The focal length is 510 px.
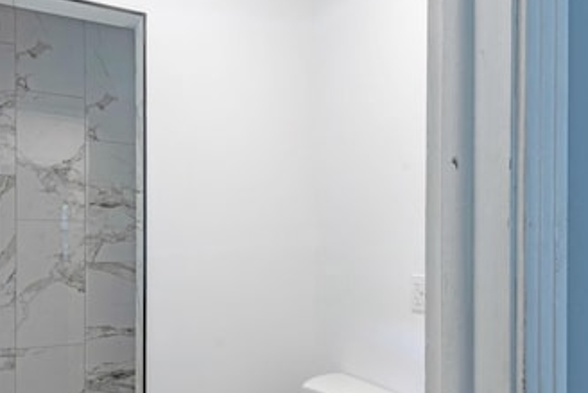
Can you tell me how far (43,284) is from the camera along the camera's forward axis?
232cm

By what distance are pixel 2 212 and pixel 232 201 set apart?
1.11 meters

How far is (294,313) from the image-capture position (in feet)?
6.81

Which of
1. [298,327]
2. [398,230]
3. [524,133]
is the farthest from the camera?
[298,327]

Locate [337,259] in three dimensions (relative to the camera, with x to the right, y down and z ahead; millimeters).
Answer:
(168, 254, 1991)

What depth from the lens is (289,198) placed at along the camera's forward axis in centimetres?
213

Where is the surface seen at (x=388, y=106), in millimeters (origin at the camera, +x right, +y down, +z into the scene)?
(311, -287, 1792)

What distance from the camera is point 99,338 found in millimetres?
2402

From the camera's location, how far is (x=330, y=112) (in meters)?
2.10

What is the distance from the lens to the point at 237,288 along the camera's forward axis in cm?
197

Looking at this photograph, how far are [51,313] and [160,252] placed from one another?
897mm

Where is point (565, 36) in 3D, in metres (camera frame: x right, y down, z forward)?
(0.26, -0.15, 0.53)

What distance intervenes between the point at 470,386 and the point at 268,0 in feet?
6.34

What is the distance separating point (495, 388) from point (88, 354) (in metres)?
2.31

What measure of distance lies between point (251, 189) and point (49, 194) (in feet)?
3.40

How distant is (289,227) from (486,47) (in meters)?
1.61

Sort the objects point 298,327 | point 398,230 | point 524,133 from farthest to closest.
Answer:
1. point 298,327
2. point 398,230
3. point 524,133

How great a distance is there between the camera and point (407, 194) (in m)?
1.67

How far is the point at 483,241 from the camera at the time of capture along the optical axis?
1.71 ft

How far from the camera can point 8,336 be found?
2215 mm

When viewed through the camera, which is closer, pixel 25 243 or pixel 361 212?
pixel 361 212

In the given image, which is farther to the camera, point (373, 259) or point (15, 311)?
point (15, 311)
